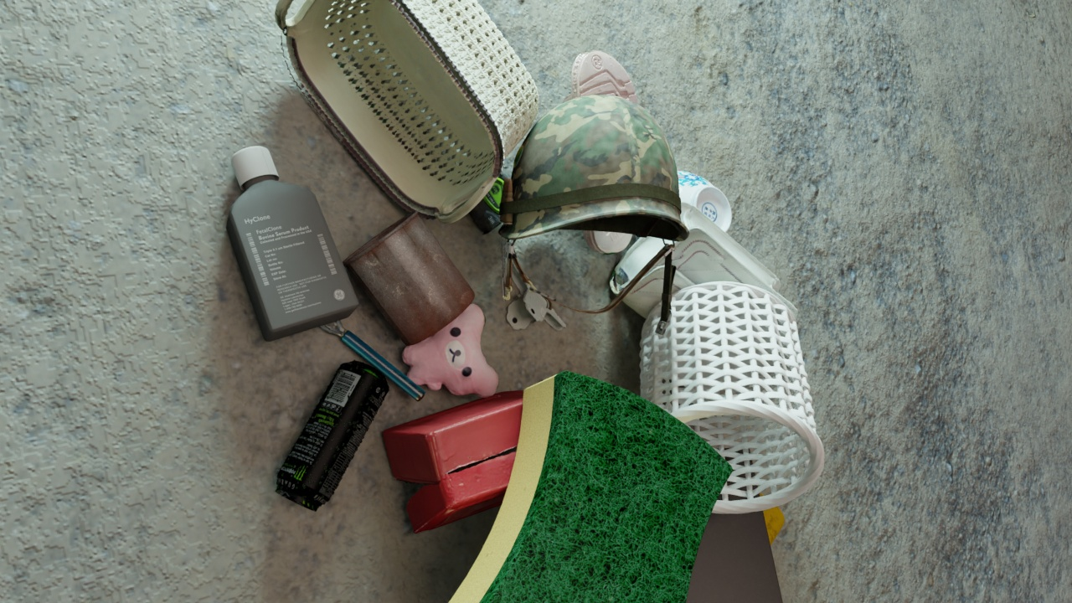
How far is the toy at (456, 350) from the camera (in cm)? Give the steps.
Endpoints: (407, 374), (497, 375)
Real size ≈ 9.3 cm
Size in pixels = √((497 − 407)² + (375 − 374)²) = 90 px
Focal length ≈ 770 px
Distance = focal length × real size / size in pixels = 770 × 9.3 / 90 = 79.6 cm
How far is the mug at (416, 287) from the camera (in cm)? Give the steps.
Endpoints: (377, 234), (445, 327)
Real size ≈ 11.5 cm
Size in pixels = √((445 − 377)² + (327 − 234)²) = 115 px
Distance = focal length × real size / size in pixels = 770 × 11.5 / 115 = 77.0 cm
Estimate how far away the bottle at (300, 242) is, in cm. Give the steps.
Endpoints: (248, 146), (314, 327)
Real size ≈ 17.9 cm
Size in pixels = √((314 − 248)² + (327 − 146)²) = 193 px
Distance = focal length × real size / size in pixels = 770 × 17.9 / 193 = 71.4 cm
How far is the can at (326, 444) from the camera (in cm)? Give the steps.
Endpoints: (370, 365), (294, 503)
Real size ≈ 14.6 cm
Size in pixels = √((370 − 294)² + (503 − 365)²) = 158 px
Distance = focal length × real size / size in pixels = 770 × 14.6 / 158 = 71.2 cm
